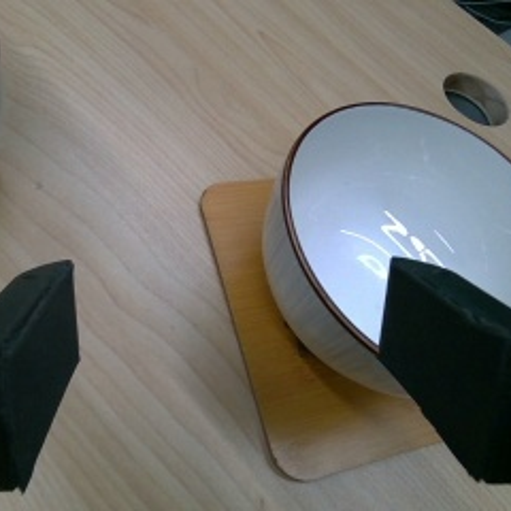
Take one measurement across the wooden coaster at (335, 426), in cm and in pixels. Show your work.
Real span ≈ 12.4 cm
Edge pixels: (205, 219), (365, 463)
Span in pixels = sqrt((365 - 205)^2 + (463 - 219)^2) = 292 px
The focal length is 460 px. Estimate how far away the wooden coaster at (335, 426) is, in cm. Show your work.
Distance from the camera = focal length * real span / span in pixels = 460 * 12.4 / 292 = 19.5 cm
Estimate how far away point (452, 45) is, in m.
0.343
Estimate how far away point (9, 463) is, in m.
0.068
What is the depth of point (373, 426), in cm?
19.1
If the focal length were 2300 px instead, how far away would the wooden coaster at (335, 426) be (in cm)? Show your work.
Distance from the camera = focal length * real span / span in pixels = 2300 * 12.4 / 292 = 97.7 cm
